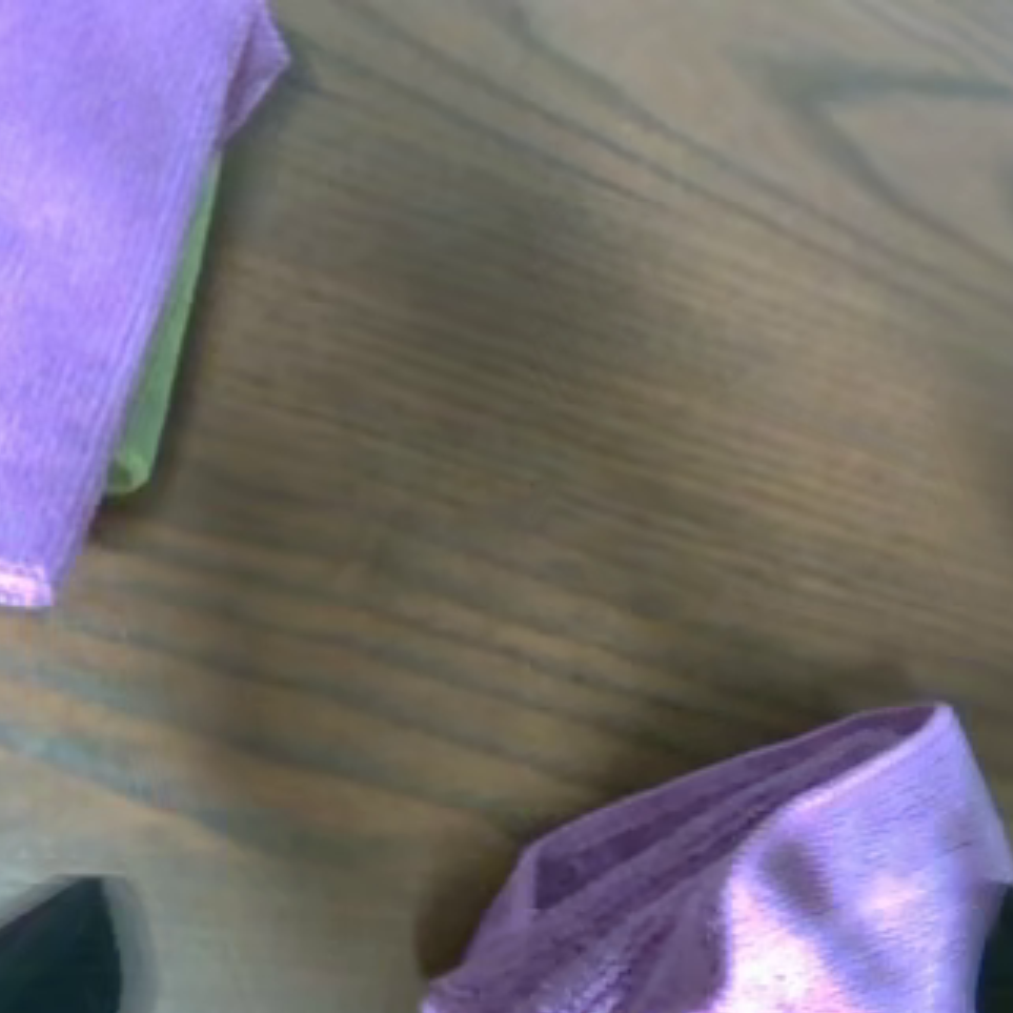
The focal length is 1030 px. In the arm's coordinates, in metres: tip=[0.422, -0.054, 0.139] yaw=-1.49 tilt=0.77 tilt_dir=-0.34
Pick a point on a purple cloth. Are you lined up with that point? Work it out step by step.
Purple cloth: at (714, 976)
Where the gripper would land, going straight down: (284, 858)
Offset right in the picture ≈ 0.075 m
Offset up in the picture ≈ -0.020 m
Picture right, in the arm's axes = (cos(yaw), sin(yaw)) = (cos(-1.49), sin(-1.49)) = (0.081, -0.997)
Picture up, in the arm's axes = (-sin(yaw), cos(yaw)) = (0.997, 0.081)
Move = offset right × picture right + offset up × picture up = 0.075 × (0.081, -0.997) + (-0.020) × (0.997, 0.081) = (-0.014, -0.076) m
New position = tip + move = (0.422, -0.054) + (-0.014, -0.076) = (0.408, -0.130) m
Distance to move = √((-0.014)² + (-0.076)²) = 0.077 m
Lined up (within 0.02 m)? 0.077 ≥ 0.02, so no
